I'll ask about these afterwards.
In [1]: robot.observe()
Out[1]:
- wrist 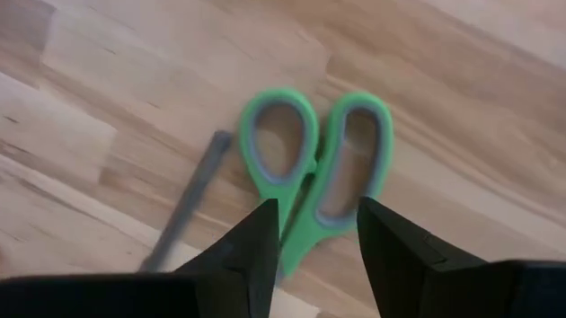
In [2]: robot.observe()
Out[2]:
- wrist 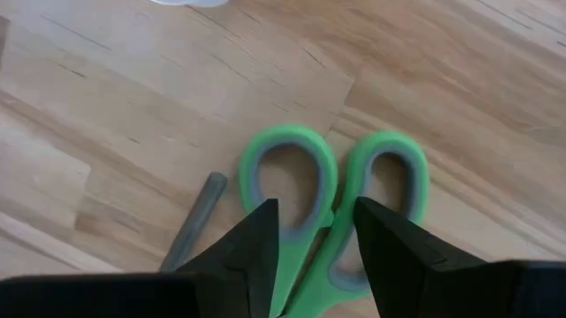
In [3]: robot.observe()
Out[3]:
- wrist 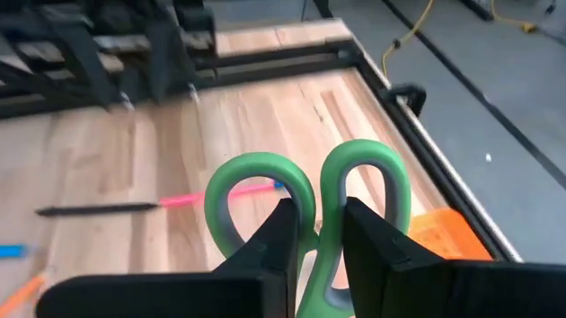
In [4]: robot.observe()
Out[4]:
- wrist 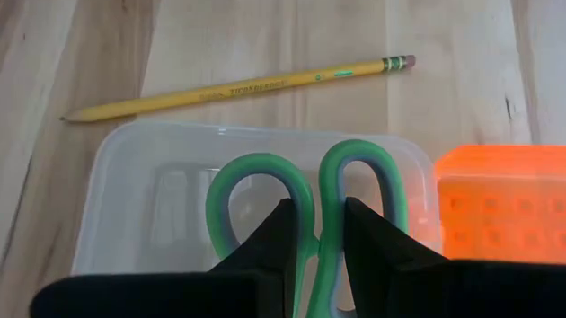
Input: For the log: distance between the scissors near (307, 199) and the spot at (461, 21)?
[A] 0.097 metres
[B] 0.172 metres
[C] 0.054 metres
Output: [B]
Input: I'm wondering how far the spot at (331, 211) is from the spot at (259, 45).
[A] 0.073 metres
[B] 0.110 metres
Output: [B]
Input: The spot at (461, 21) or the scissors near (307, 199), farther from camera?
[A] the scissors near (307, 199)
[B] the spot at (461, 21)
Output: [B]
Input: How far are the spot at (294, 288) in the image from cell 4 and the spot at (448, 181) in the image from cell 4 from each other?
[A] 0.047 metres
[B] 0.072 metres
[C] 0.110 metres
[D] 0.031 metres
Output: [C]
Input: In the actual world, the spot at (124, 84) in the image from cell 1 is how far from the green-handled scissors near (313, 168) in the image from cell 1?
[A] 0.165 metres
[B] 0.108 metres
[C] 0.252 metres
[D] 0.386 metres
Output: [B]
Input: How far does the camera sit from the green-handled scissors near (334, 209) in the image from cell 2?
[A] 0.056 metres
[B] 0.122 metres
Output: [B]
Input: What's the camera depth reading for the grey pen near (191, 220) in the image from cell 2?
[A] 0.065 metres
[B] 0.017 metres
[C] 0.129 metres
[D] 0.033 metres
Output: [C]
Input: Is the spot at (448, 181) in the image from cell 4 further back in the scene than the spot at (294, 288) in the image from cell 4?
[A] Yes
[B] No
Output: [A]
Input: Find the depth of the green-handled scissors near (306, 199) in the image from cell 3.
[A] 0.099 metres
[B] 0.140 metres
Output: [A]
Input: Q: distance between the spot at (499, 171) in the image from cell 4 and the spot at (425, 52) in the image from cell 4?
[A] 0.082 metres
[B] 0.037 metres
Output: [A]
